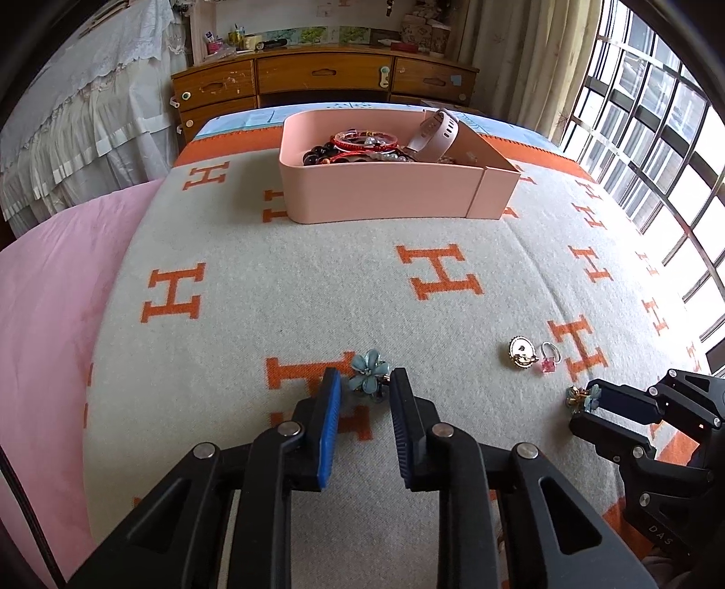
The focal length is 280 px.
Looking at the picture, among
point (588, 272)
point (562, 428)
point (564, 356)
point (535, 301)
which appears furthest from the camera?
point (588, 272)

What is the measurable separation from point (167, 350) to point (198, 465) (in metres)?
0.10

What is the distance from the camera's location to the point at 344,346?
138 mm

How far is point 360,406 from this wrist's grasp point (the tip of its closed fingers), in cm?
1.3

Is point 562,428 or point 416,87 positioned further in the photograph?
point 416,87

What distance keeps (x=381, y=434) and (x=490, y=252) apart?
0.479 ft

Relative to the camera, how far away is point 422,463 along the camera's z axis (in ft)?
0.22

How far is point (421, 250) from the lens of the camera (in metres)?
0.18

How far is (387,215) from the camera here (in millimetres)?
192

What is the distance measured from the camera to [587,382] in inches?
5.16

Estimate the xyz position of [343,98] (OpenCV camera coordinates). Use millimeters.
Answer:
(-66, -793, 840)

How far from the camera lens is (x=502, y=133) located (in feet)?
1.19

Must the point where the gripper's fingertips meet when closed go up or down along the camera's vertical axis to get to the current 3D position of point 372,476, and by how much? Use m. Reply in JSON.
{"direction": "down", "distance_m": 0.039}

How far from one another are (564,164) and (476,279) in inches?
15.61

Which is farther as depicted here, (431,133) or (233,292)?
(431,133)

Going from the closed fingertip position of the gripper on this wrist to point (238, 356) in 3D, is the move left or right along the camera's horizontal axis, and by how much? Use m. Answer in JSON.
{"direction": "left", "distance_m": 0.062}

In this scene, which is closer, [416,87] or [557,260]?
[557,260]

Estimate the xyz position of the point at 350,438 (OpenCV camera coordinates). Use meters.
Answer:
(-0.004, 0.058, 0.114)

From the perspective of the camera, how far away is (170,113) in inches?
28.84

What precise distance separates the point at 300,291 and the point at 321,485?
109 millimetres

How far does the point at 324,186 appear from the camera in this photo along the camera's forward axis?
0.16 meters

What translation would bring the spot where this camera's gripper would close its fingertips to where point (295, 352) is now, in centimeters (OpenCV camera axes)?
(-3.2, -1.2, 0.4)

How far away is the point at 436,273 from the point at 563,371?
0.341ft

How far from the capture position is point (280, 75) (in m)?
0.71

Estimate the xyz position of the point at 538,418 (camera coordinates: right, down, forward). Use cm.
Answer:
(9.6, 6.0, 12.0)

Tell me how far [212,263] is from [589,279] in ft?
0.98

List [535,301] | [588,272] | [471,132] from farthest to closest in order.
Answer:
[471,132], [588,272], [535,301]
